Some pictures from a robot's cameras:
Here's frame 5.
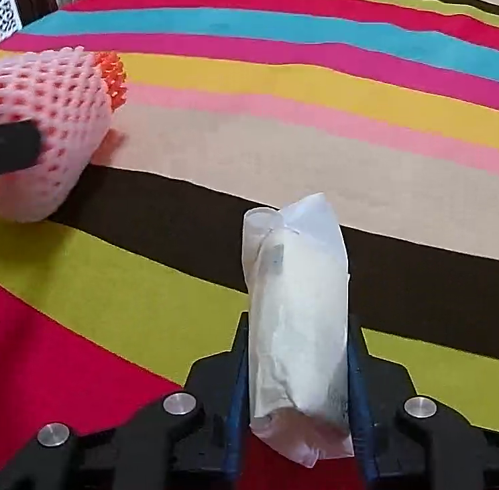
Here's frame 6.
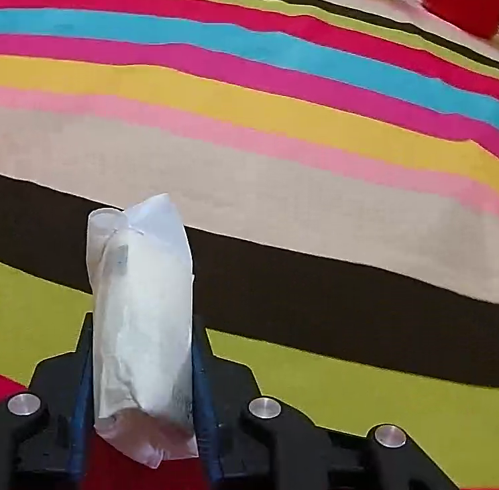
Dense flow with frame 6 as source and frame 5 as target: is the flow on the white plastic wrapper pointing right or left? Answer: Right
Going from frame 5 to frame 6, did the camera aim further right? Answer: Yes
